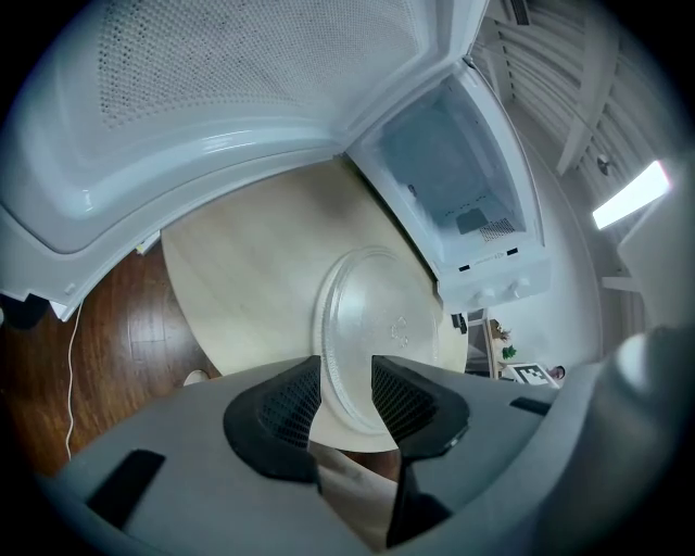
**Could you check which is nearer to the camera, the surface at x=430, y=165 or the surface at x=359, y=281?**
the surface at x=359, y=281

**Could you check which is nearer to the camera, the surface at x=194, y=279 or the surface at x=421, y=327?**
the surface at x=194, y=279

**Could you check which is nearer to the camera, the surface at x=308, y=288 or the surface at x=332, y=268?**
the surface at x=308, y=288

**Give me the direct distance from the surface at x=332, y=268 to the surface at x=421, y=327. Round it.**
8 in

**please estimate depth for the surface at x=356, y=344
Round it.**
7 in

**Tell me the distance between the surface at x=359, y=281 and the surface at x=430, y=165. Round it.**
16 in

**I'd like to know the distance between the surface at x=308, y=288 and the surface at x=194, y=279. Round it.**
4 in

